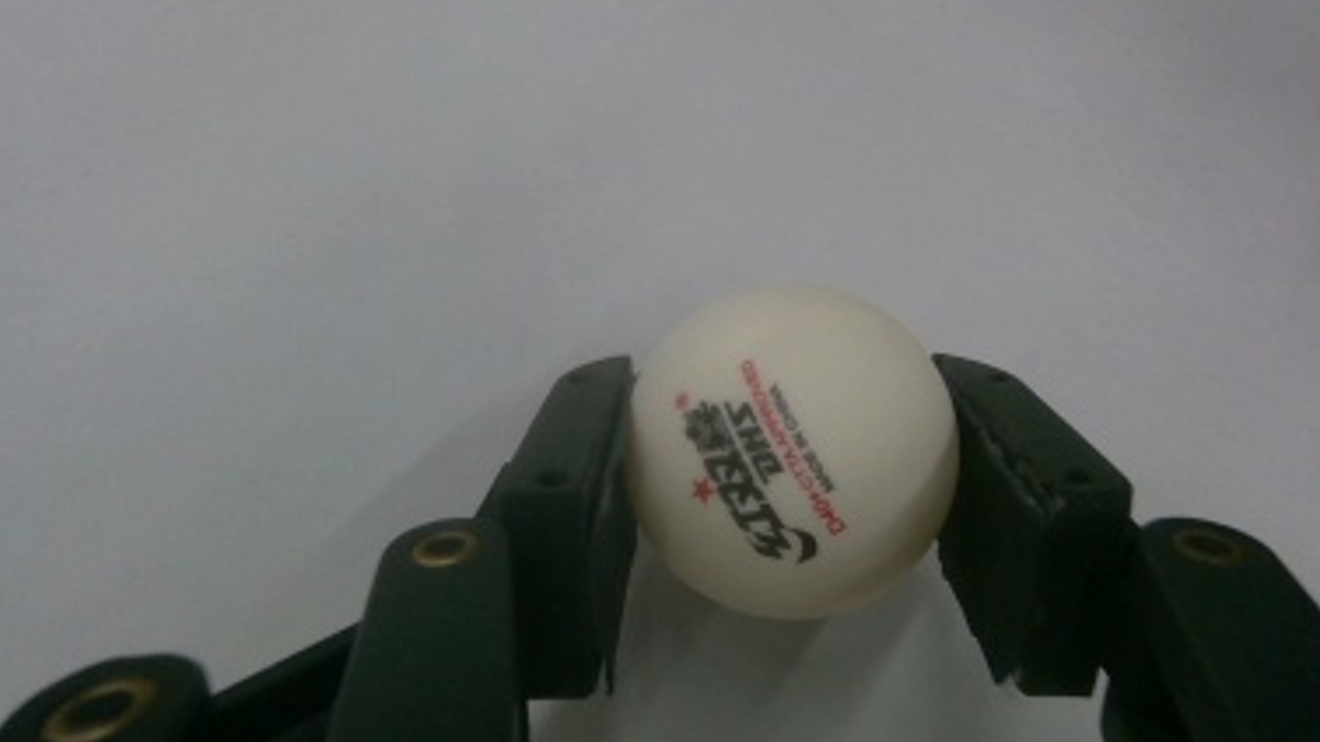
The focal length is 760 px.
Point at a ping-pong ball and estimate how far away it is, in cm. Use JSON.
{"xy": [793, 460], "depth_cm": 6.4}
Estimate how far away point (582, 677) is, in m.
0.07
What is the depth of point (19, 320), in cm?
11.7
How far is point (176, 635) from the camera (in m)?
0.10
